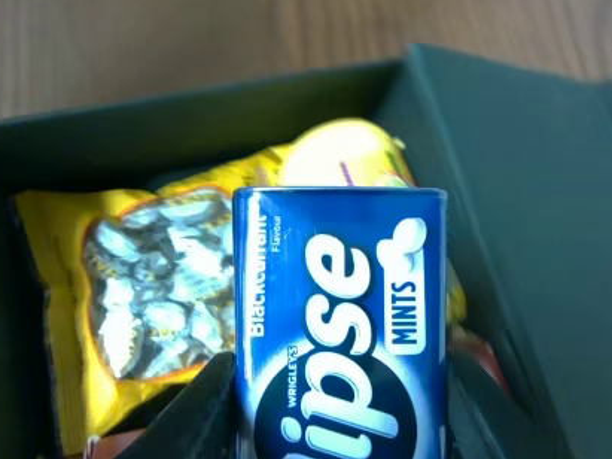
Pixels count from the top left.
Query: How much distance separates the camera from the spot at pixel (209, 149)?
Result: 22.7 centimetres
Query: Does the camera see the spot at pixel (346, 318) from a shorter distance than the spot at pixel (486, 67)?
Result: Yes
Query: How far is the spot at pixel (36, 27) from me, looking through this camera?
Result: 26.6 centimetres
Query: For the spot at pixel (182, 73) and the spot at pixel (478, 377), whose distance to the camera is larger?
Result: The spot at pixel (182, 73)
